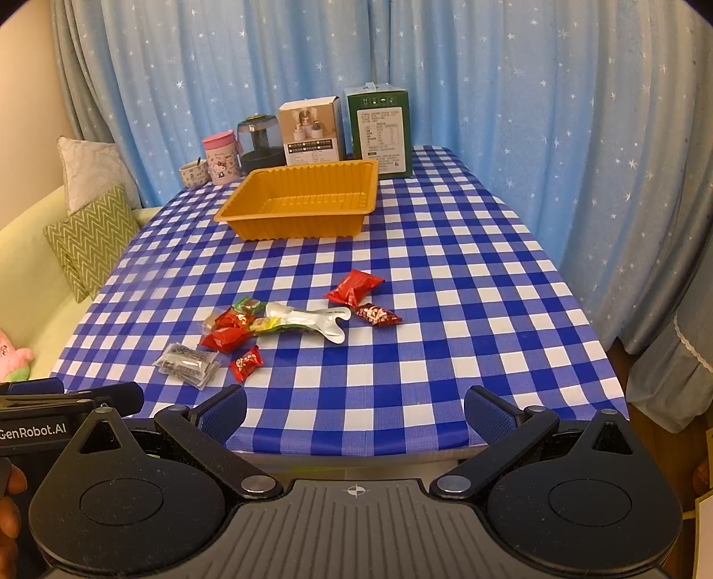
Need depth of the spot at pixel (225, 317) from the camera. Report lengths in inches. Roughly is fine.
Estimated at 16 in.
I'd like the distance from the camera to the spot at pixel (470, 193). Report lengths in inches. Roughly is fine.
About 24 in from the camera.
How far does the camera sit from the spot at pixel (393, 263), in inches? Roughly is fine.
19 in or so.
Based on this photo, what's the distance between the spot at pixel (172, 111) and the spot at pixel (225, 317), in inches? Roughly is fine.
About 45 in.
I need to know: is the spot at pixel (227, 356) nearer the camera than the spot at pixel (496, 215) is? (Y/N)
Y
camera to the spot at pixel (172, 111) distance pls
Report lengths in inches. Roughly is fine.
About 39 in.
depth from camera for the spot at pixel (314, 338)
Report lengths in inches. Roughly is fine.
Roughly 15 in from the viewpoint.
